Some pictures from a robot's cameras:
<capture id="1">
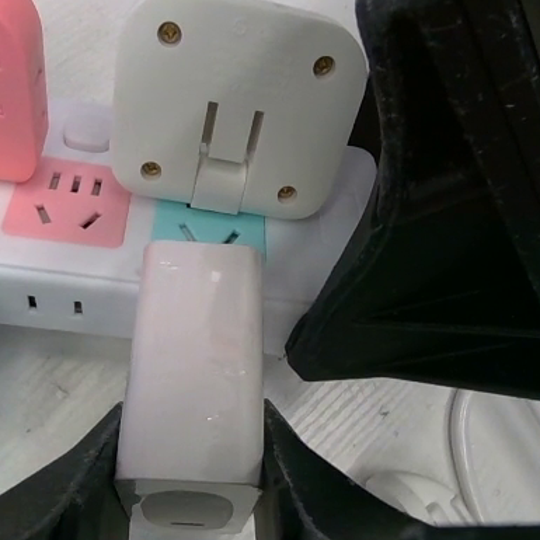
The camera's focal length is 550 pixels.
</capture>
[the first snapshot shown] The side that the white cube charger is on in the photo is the left.
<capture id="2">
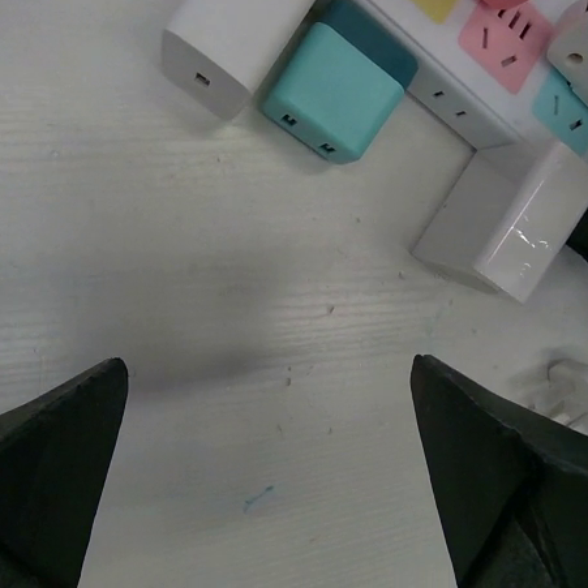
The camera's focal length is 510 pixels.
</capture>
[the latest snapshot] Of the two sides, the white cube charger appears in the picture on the right.
